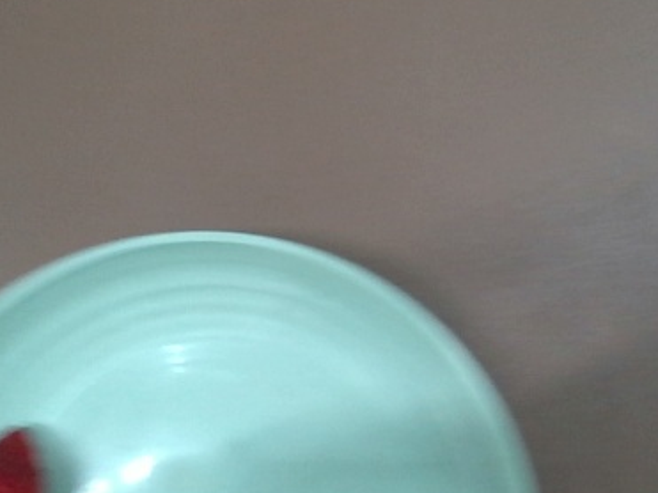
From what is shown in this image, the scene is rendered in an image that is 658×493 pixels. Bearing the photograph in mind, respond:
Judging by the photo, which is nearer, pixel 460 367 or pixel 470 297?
pixel 460 367

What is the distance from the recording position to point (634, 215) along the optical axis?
0.245 metres

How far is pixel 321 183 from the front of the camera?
0.243 metres

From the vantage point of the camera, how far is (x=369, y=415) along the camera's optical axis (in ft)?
0.727

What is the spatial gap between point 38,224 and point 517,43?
7.19 inches

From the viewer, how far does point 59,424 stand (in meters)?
0.219

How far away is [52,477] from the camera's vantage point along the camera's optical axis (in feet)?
0.709

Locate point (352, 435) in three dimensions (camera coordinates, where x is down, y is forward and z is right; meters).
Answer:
(0.062, 0.222, 0.008)

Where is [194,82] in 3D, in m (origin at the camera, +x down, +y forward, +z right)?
(-0.058, 0.250, -0.047)

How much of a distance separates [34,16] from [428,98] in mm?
143

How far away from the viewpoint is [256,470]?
21.9 centimetres

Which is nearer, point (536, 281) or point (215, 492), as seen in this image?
point (215, 492)

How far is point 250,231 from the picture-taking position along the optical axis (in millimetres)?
239

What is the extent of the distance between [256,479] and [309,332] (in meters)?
0.051

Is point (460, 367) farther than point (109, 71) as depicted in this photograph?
No

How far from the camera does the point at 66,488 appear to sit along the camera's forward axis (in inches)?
8.51

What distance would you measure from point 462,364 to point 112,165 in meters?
0.136

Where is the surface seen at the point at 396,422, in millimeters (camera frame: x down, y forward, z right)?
(57, 220, 22)

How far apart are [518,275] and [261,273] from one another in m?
0.090

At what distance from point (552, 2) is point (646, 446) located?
16.6 centimetres

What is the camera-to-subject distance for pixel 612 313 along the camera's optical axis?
0.780ft
